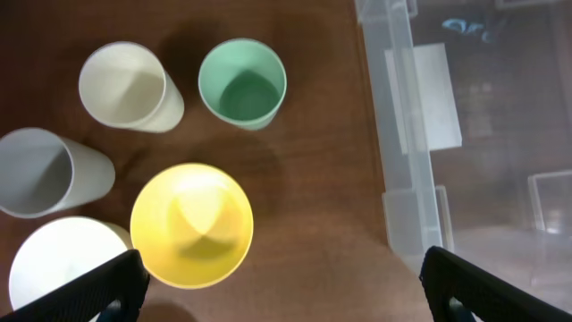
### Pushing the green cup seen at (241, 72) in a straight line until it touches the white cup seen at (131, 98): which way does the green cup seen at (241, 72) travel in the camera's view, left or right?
Left.

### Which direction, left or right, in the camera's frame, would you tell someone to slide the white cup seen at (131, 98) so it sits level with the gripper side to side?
Right.

